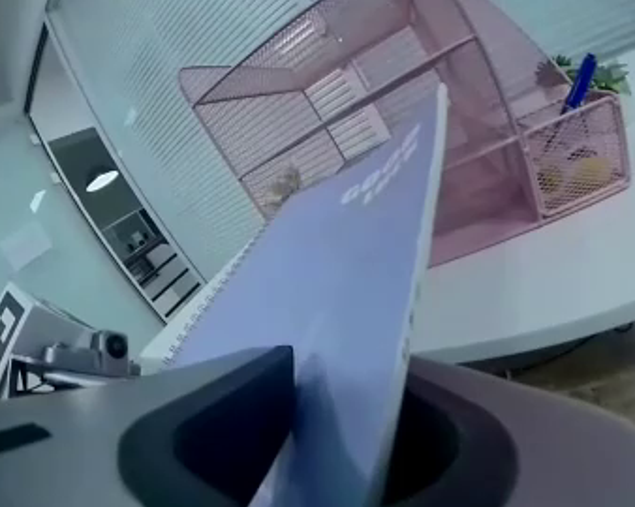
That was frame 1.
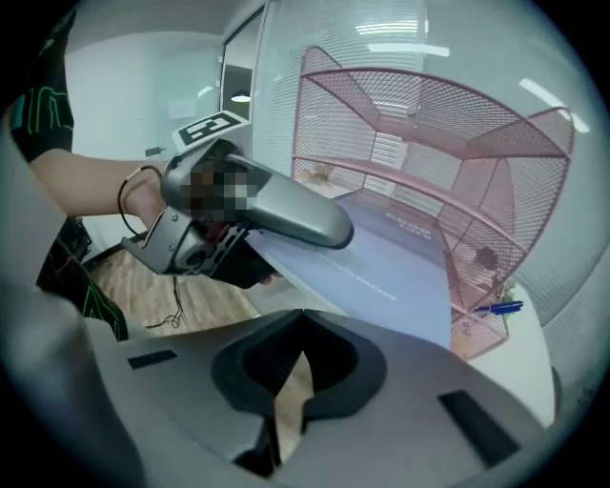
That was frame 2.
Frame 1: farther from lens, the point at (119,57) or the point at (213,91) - The point at (119,57).
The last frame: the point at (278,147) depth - 0.847 meters.
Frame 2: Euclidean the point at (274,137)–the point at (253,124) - 0.299 meters.
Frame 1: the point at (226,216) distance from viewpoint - 1.074 meters.
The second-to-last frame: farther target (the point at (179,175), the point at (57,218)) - The point at (57,218).
